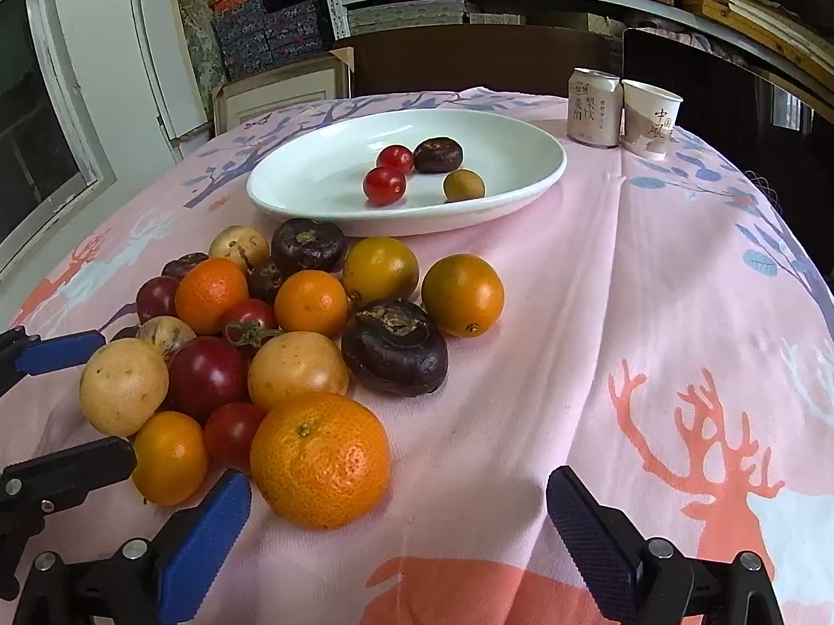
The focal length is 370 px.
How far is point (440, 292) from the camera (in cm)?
15.6
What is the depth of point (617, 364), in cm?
14.5
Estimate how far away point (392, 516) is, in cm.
12.1
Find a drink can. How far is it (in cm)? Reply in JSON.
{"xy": [595, 108], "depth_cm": 28.5}
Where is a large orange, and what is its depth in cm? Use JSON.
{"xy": [321, 460], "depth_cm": 10.3}
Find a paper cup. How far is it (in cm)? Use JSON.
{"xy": [651, 118], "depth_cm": 25.5}
